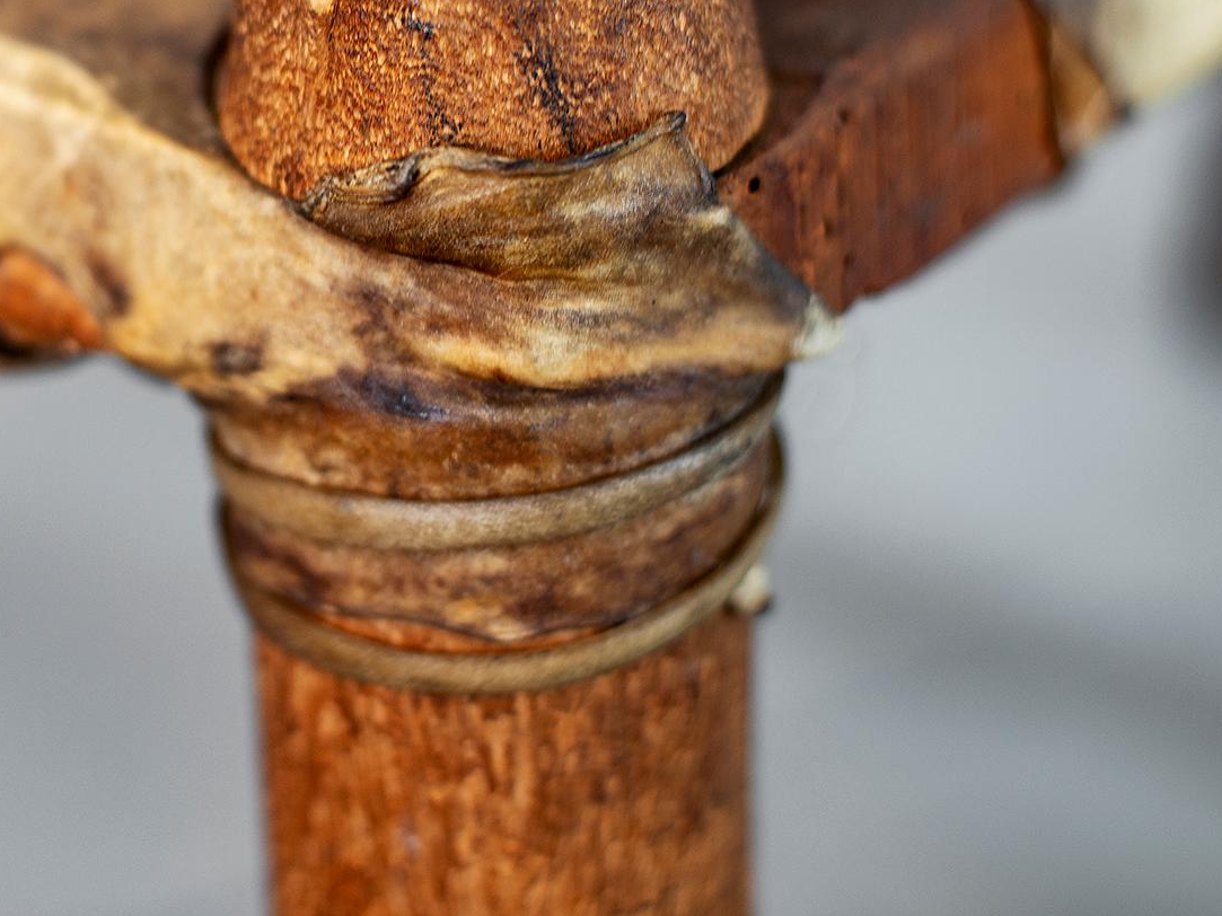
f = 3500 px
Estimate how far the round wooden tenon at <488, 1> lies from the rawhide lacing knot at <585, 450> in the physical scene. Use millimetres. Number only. 37
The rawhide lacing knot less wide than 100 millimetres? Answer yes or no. Yes
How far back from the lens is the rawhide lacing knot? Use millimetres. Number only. 273
